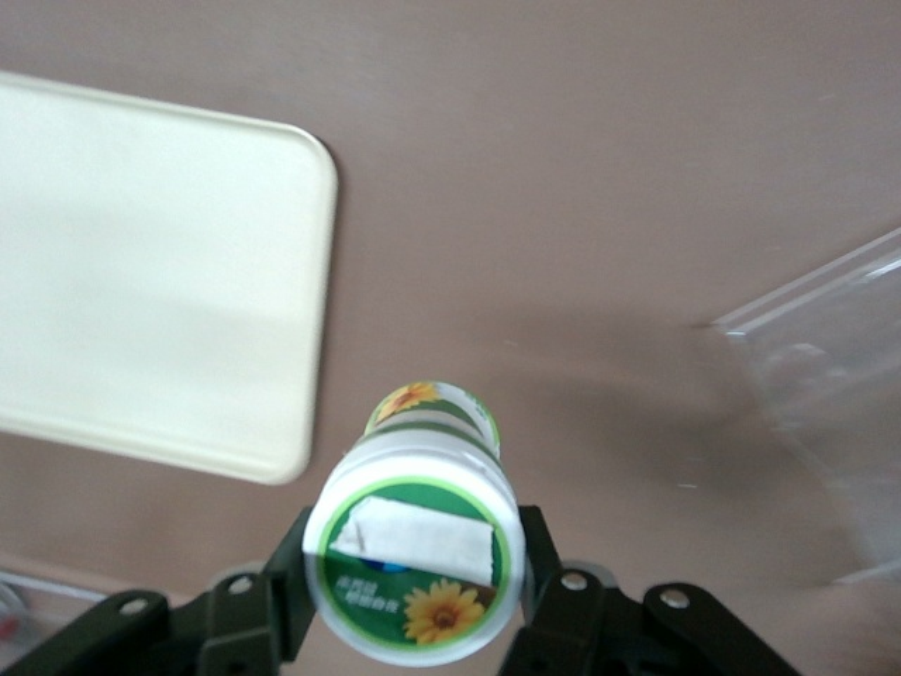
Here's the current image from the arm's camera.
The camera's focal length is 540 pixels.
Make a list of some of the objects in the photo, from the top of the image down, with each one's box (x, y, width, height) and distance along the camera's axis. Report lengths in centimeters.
- white plastic tray: [0, 73, 336, 410], 39.8 cm
- clear plastic container: [718, 230, 183, 352], 37.5 cm

